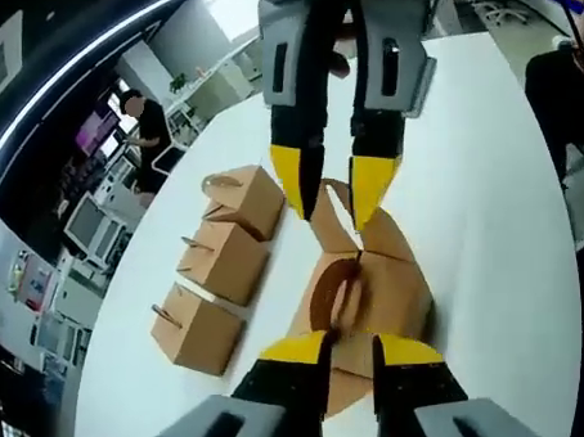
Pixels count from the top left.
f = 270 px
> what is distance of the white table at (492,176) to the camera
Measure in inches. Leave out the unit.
10.8
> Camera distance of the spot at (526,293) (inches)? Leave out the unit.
7.2
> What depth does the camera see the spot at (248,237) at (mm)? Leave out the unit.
394
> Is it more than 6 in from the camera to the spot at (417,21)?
No.
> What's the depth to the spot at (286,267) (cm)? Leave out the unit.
38.8
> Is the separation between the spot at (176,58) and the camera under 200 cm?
No.
